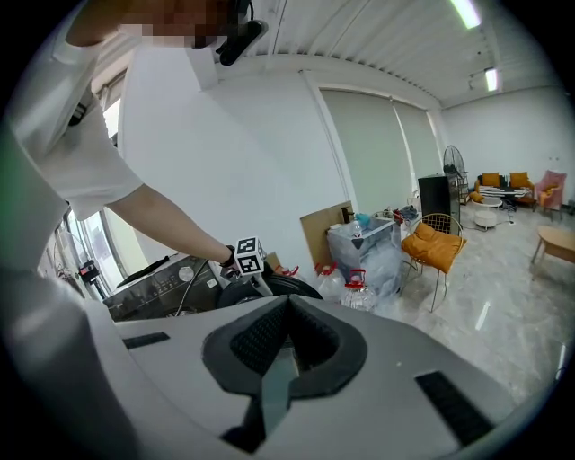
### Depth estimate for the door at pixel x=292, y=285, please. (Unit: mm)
479 mm

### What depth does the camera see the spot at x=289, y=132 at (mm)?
1215 mm

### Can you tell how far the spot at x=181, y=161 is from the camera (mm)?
1009 mm

